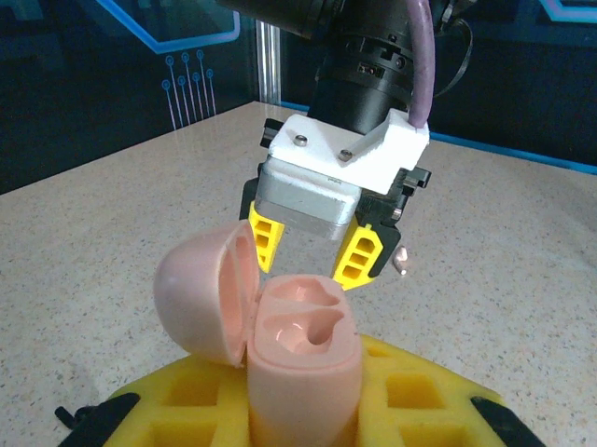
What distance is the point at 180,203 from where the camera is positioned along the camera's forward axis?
48.4cm

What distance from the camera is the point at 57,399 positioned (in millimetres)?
259

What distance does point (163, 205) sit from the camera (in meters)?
0.479

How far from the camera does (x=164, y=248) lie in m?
0.404

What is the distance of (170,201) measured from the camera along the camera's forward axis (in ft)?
1.595

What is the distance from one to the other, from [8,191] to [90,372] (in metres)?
0.383

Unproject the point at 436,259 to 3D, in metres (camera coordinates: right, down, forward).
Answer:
(0.147, 0.039, 0.388)

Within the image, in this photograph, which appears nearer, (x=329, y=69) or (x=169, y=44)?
(x=329, y=69)

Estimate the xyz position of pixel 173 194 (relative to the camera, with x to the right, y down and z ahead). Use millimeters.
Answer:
(-172, -40, 503)

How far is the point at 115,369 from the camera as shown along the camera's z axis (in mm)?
279

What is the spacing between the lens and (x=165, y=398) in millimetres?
61

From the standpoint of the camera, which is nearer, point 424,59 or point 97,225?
point 424,59

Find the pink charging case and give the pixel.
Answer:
[303, 349]

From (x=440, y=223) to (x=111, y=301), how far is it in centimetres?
37.2

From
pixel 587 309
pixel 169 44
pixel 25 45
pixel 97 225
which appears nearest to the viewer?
pixel 587 309

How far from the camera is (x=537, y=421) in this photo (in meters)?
0.245

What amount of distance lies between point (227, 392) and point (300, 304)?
23 mm

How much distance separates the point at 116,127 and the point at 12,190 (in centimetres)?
18.2
